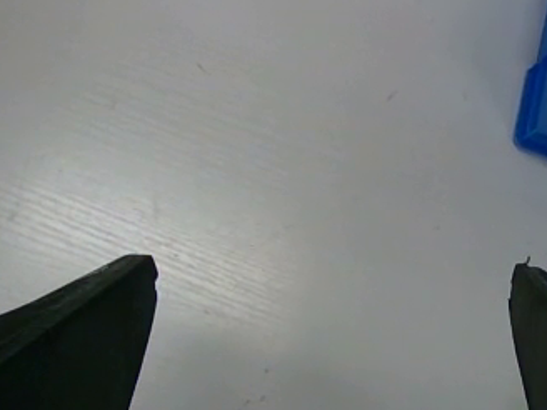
What distance is point (172, 55) from the camera at in mm?
Roughly 402 millimeters
What's the range from the camera to point (301, 357) in mm?
Roughly 376 millimeters
What's the depth of point (232, 272) in this frame in mm?
Roughly 382 millimeters
Estimate depth: point (74, 217). Answer in mm.
Roughly 382 millimeters
How far would I have to move to get from point (74, 217) to point (122, 219) in a straight line in mm?
Roughly 26 millimeters
